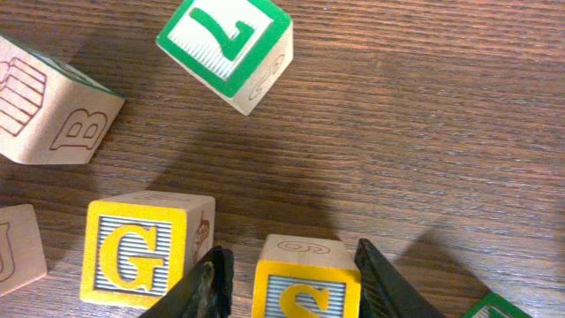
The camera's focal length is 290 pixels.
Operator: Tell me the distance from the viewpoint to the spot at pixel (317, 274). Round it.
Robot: Its depth is about 0.08 metres.
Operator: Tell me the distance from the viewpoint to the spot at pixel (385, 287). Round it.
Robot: Its depth is about 0.06 metres.
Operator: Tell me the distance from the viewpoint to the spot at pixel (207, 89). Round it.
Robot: Its depth is about 0.12 metres.
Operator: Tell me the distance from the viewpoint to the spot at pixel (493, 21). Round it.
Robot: Its depth is about 0.11 metres.
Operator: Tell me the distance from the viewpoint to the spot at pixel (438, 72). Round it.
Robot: Its depth is about 0.12 metres.
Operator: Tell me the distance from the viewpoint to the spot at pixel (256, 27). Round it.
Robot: Its depth is about 0.09 metres.
